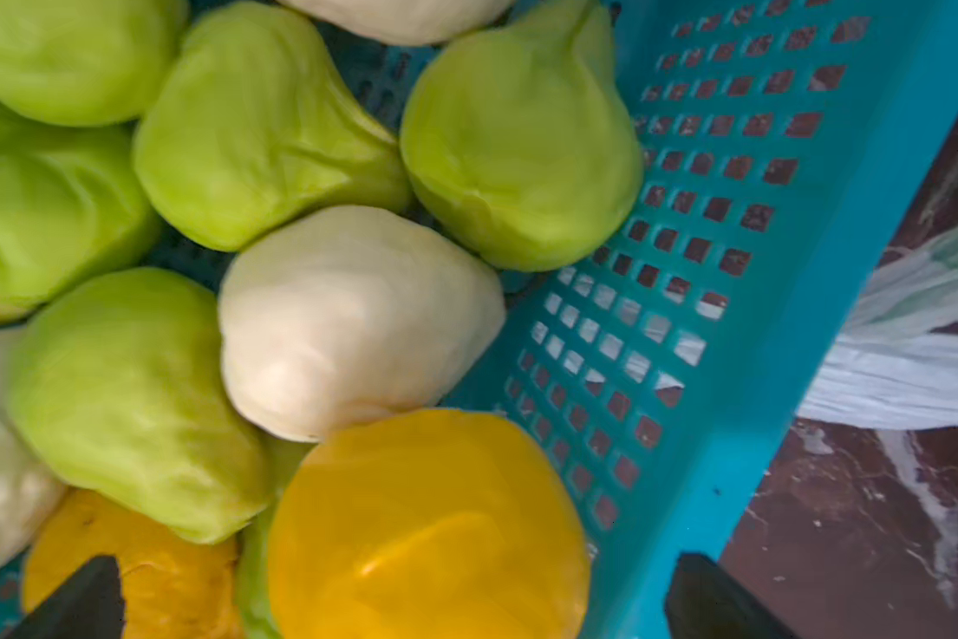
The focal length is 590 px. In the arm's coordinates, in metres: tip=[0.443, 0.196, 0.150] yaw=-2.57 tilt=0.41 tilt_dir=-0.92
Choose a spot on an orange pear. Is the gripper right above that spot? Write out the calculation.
Orange pear: at (423, 551)
Where the gripper would land: (399, 546)
Error right in the image ≈ 0.004 m
Error up in the image ≈ -0.001 m
Image right, in the arm's axes = (cos(yaw), sin(yaw)) = (cos(-2.57), sin(-2.57)) = (-0.841, -0.541)
Image up, in the arm's axes = (-sin(yaw), cos(yaw)) = (0.541, -0.841)
Move = error right * image right + error up * image up = 0.004 * (-0.841, -0.541) + (-0.001) * (0.541, -0.841) = (-0.004, -0.001) m
Target = tip + move = (0.443, 0.196) + (-0.004, -0.001) = (0.439, 0.195) m
Length of the move = sqrt((-0.004)^2 + (-0.001)^2) = 0.004 m
Lined up (within 0.02 m)? 0.004 < 0.02, so yes
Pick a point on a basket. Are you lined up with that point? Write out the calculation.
Basket: at (883, 192)
Where the gripper would land: (399, 546)
Error right in the image ≈ 0.091 m
Error up in the image ≈ 0.060 m
Image right, in the arm's axes = (cos(yaw), sin(yaw)) = (cos(-2.57), sin(-2.57)) = (-0.841, -0.541)
Image up, in the arm's axes = (-sin(yaw), cos(yaw)) = (0.541, -0.841)
Move = error right * image right + error up * image up = 0.091 * (-0.841, -0.541) + 0.060 * (0.541, -0.841) = (-0.044, -0.100) m
Target = tip + move = (0.443, 0.196) + (-0.044, -0.100) = (0.399, 0.096) m
Length of the move = sqrt((-0.044)^2 + (-0.100)^2) = 0.109 m
Lined up (within 0.02 m)? 0.109 >= 0.02, so no
